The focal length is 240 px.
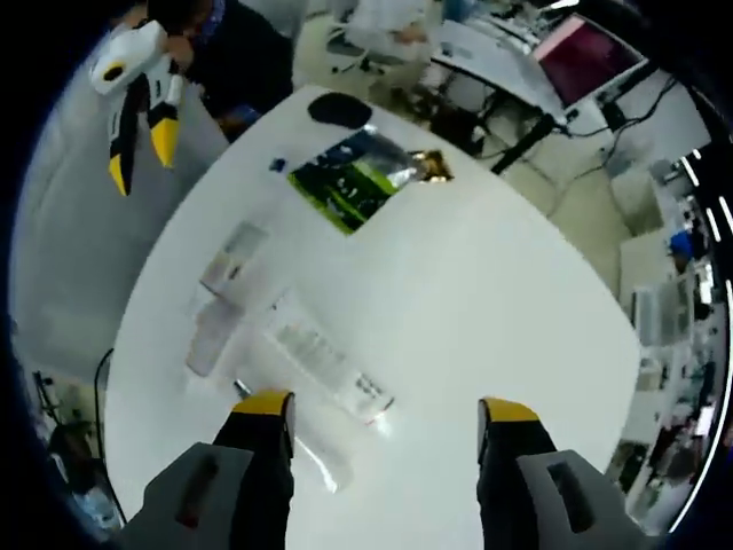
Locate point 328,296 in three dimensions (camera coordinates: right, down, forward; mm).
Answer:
(-57, 10, 257)

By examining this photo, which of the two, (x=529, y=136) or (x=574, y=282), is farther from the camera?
(x=529, y=136)

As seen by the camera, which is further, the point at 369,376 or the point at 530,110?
the point at 530,110

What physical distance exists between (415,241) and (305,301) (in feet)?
0.485

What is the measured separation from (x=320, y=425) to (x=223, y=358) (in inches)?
5.06

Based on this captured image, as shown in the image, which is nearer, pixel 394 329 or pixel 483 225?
pixel 394 329

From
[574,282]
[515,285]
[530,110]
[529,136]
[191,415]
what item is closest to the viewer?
[191,415]

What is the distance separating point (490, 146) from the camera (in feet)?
4.432

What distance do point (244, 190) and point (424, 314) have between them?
0.272 metres

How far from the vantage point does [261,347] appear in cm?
23.0

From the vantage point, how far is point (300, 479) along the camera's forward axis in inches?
8.17

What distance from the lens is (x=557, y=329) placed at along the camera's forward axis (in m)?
0.325

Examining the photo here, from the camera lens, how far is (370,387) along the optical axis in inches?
8.71

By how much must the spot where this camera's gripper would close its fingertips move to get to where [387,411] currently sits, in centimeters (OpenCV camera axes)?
(-0.4, 8.4, 11.9)

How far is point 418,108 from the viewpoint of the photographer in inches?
47.15

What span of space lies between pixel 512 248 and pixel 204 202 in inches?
17.35

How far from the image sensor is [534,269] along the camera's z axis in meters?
0.332

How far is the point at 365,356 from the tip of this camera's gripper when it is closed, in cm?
13.0

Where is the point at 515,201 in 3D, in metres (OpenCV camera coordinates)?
(0.231, -0.148, 0.352)

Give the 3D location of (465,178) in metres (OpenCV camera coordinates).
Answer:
(0.131, -0.169, 0.334)

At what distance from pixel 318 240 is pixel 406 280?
0.110 metres

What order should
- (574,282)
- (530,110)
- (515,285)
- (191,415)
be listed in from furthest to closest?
(530,110) → (574,282) → (515,285) → (191,415)

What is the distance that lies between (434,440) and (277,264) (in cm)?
27.9

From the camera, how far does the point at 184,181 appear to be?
24.0cm

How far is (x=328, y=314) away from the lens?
0.830ft

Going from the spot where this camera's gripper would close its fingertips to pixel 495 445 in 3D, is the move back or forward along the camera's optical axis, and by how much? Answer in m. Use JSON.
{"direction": "back", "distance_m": 0.061}

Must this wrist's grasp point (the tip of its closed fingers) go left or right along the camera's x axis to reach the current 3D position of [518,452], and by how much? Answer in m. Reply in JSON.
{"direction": "right", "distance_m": 0.035}
